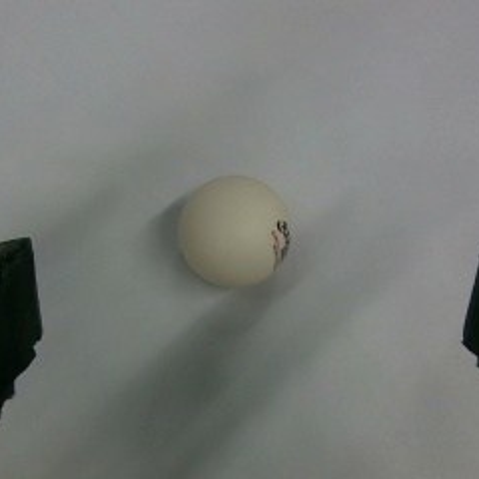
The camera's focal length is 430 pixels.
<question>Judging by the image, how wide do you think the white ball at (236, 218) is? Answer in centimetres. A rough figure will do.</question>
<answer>I'd say 4 cm.</answer>
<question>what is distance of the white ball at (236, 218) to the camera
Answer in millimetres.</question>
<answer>Roughly 139 mm.</answer>
